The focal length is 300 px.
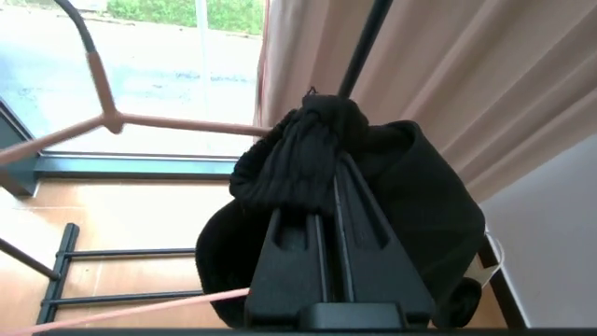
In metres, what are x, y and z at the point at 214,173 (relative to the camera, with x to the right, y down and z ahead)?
(-0.396, 0.023, 1.454)

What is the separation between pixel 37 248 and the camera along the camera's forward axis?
1109 mm

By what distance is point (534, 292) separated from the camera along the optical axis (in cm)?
124.1

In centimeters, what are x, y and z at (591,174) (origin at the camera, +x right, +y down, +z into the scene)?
(102.6, 2.0, 102.8)

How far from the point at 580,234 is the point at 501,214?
0.300 metres

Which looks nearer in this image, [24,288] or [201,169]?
[24,288]

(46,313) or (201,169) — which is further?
(201,169)

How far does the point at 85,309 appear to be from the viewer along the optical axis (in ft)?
3.403

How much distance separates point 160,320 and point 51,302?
1.216 feet

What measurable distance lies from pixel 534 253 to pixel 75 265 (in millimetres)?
1817

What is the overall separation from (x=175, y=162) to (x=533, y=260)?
5.352 feet

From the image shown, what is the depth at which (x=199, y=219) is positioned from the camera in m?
1.313

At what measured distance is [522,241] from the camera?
126.6cm

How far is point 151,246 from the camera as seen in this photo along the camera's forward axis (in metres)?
1.209

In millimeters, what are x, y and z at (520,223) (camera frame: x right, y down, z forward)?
(961, 237, 1275)

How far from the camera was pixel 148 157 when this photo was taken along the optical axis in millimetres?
1431

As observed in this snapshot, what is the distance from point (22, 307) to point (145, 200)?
52.5 centimetres

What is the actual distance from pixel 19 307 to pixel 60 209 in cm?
36.4

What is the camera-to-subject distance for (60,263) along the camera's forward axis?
3.595 ft

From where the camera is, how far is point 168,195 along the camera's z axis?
134.7cm
